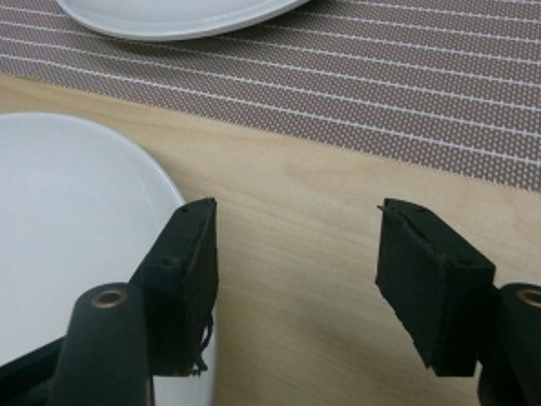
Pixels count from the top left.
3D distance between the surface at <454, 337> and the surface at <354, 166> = 9.5 cm
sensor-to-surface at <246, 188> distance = 16.1 cm
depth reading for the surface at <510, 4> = 18.4 cm
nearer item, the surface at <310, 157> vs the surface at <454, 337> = the surface at <454, 337>
